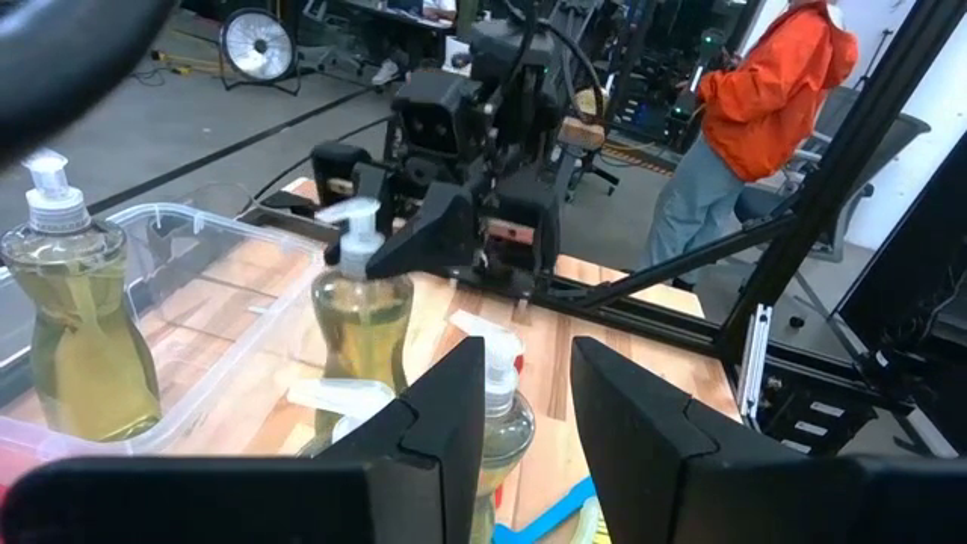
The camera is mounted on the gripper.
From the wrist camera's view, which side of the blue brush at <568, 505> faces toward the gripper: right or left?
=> left
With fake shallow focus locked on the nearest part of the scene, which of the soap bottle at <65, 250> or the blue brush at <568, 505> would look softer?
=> the blue brush
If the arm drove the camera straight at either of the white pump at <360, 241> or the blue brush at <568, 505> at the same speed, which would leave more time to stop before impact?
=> the blue brush
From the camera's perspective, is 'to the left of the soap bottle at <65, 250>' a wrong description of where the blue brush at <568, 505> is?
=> yes
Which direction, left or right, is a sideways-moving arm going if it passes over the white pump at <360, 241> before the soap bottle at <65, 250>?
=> left
